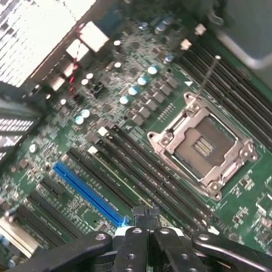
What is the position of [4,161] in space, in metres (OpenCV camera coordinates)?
(-0.137, 0.026, 0.229)

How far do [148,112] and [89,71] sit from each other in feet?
0.244

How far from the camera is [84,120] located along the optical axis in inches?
9.11

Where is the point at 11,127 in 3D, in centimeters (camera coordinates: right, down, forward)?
(-10.5, -0.7, 18.6)

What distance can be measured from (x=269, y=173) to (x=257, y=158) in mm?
21

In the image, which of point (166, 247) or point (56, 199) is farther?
point (56, 199)

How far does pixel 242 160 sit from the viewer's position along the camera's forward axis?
230 mm

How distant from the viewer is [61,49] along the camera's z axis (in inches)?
7.92

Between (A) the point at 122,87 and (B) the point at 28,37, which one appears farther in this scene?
(A) the point at 122,87

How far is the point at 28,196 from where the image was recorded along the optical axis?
0.223m

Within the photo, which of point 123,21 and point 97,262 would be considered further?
point 123,21

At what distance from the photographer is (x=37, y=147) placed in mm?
232

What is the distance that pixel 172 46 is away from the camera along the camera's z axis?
22.8cm

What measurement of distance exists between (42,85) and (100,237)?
0.170m

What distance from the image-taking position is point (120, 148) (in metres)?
0.230

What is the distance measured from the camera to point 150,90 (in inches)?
9.11

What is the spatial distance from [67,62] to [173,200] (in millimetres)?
176
